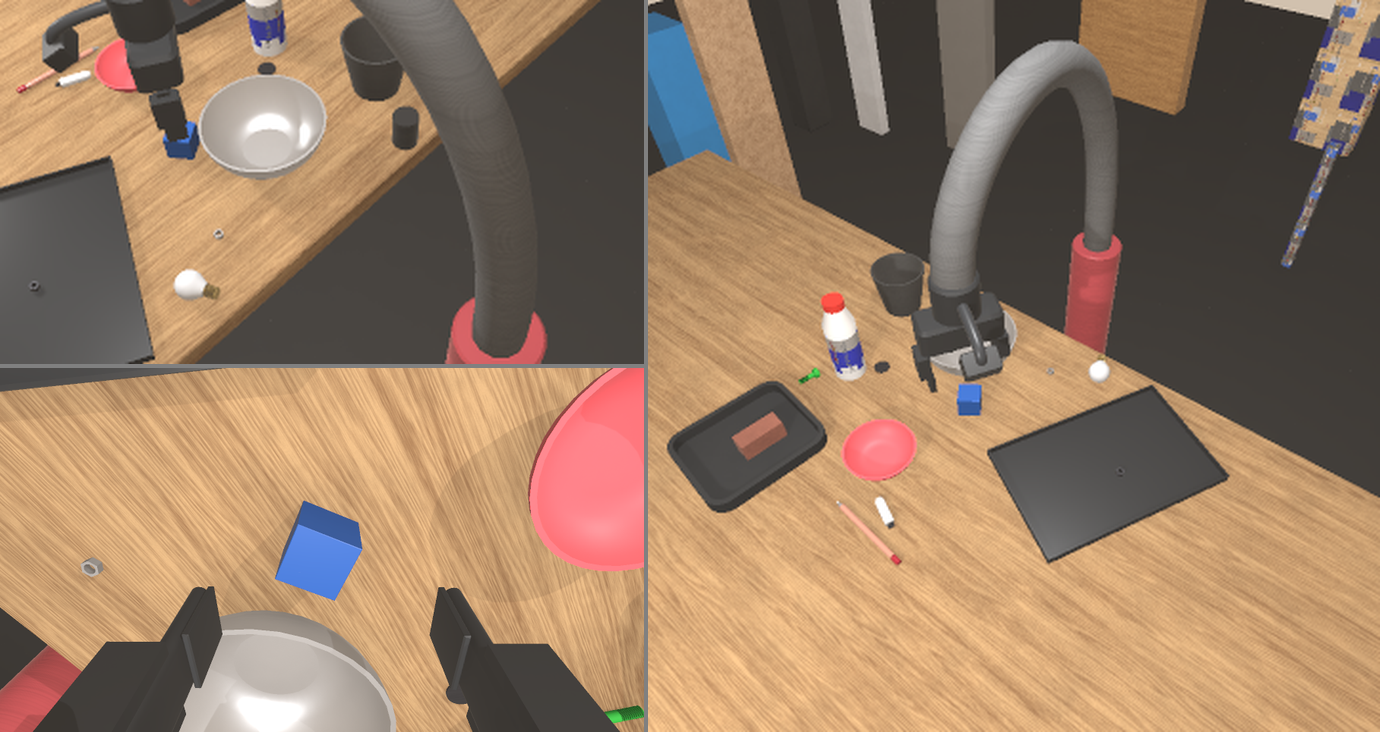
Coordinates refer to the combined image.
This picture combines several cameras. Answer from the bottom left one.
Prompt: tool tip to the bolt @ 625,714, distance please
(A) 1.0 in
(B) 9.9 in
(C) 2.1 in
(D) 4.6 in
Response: B

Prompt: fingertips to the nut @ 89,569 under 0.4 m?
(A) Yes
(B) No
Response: A

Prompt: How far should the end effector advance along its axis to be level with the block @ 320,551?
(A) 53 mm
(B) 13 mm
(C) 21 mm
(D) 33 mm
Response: D

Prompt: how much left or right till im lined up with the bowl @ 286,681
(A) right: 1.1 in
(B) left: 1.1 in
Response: B

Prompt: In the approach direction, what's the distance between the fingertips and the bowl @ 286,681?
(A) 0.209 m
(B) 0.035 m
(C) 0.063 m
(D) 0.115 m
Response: C

